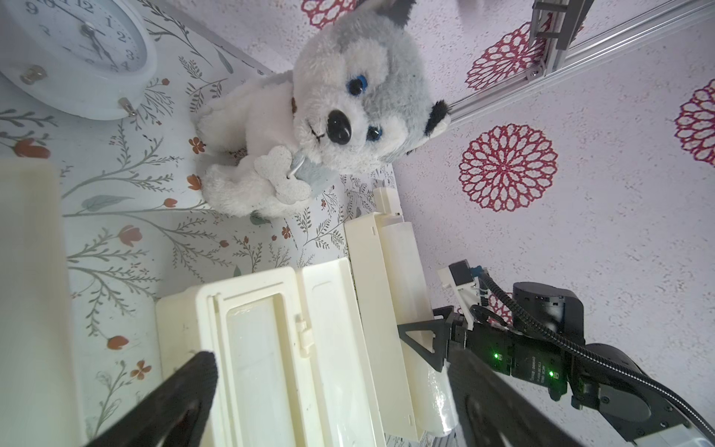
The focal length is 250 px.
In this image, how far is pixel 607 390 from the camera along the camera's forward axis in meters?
0.28

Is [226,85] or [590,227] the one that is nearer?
[226,85]

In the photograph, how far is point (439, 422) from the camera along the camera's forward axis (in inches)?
16.08

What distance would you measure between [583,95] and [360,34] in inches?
27.01

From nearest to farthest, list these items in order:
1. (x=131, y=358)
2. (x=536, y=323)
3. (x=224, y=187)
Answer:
(x=131, y=358) < (x=224, y=187) < (x=536, y=323)

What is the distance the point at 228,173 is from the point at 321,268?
132 mm

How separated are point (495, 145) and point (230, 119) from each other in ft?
2.21

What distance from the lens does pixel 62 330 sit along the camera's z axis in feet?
0.35

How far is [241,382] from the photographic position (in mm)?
180

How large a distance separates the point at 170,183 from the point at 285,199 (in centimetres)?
11.1

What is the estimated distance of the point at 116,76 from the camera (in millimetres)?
181

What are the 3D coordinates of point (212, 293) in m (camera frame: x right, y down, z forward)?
(-0.087, 0.046, 0.170)

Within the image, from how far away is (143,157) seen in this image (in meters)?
0.23

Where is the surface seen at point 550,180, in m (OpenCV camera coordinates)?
(0.505, -0.093, 0.597)

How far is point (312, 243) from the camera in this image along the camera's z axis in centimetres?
39.5

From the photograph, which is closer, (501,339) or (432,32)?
(501,339)

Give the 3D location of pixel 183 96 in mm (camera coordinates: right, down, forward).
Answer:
(-172, -128, 274)

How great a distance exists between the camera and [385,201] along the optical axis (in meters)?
0.61

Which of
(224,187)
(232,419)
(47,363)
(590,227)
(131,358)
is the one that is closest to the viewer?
(47,363)

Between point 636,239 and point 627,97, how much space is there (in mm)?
282

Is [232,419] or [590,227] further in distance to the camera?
[590,227]

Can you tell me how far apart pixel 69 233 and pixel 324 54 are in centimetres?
22.0

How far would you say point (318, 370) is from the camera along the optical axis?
0.22 metres
